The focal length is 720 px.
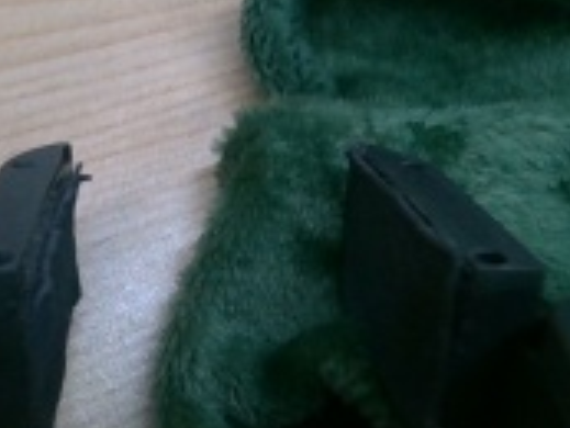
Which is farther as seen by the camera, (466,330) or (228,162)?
(228,162)

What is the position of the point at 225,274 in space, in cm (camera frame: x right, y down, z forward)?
(-0.8, 0.8, 9.4)

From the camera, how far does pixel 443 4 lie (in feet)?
0.478

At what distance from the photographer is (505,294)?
0.245ft

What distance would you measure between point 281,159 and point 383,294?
0.075 feet

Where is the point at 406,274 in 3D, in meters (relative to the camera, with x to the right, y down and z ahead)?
(0.012, 0.006, 0.081)

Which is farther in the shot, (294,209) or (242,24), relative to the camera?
(242,24)

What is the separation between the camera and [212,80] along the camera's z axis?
13.6 centimetres

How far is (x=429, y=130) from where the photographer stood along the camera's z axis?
104 millimetres

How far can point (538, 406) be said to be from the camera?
74mm

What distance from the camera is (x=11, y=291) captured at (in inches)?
2.67

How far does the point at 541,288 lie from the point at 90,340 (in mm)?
68

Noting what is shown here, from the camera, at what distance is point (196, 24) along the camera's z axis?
5.47 inches

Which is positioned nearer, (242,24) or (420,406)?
(420,406)

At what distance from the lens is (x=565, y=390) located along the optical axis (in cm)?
6.9

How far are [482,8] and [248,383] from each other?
94 millimetres
